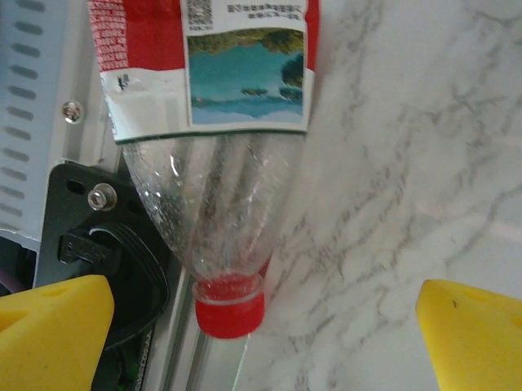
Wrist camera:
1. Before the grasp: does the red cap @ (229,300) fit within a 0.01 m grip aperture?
no
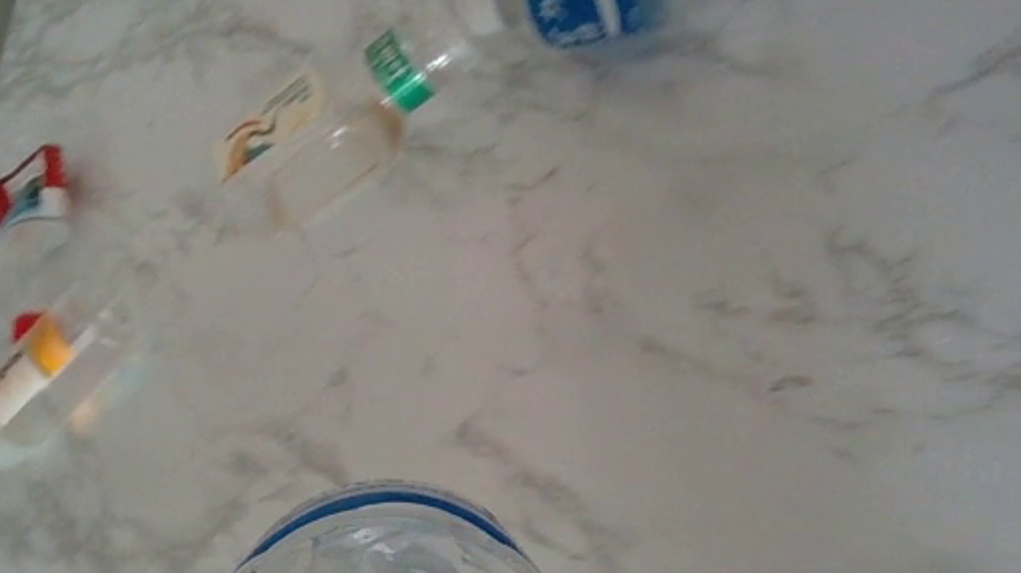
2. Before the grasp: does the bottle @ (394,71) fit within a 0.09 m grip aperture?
yes
